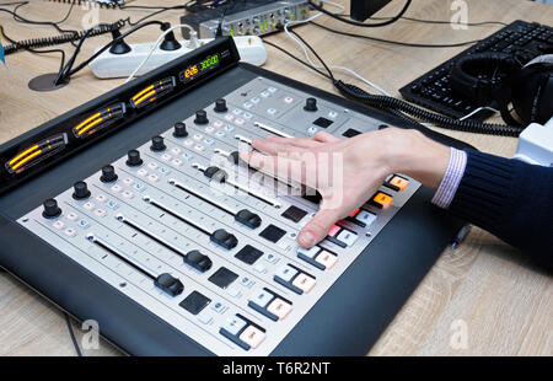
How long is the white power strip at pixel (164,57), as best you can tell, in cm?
approximately 33.0 cm
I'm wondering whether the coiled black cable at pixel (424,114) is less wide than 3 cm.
yes
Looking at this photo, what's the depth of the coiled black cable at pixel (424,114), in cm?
approximately 137.0 cm
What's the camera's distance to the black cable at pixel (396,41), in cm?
approximately 165.4 cm
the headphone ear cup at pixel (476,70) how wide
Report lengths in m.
approximately 0.092 m
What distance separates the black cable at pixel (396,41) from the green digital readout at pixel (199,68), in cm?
approximately 48.7 cm
